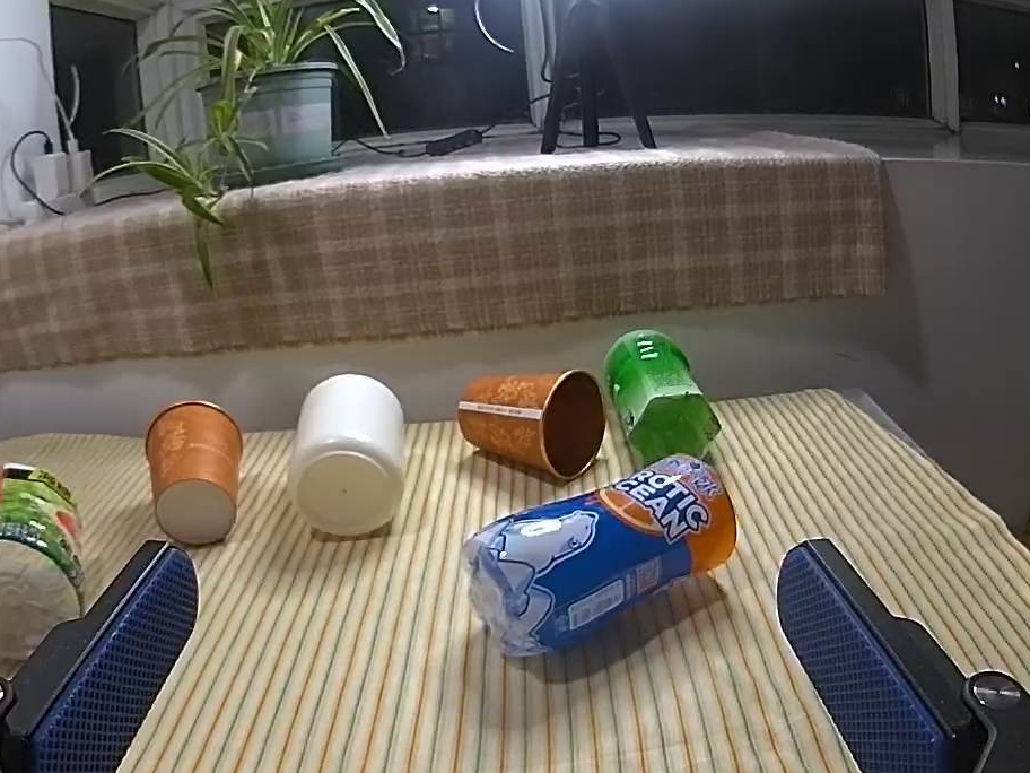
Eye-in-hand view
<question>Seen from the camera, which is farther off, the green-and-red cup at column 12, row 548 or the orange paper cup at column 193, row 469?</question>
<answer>Probably the orange paper cup.</answer>
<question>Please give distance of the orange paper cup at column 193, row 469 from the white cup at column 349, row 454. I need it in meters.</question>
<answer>I get 0.100 m.</answer>
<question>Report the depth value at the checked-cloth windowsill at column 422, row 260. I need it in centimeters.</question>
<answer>55.0 cm or so.</answer>
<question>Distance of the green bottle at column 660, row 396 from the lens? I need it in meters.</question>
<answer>The camera is 0.429 m from the green bottle at column 660, row 396.</answer>
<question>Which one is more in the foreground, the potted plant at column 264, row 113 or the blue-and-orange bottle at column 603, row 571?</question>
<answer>That's the blue-and-orange bottle.</answer>
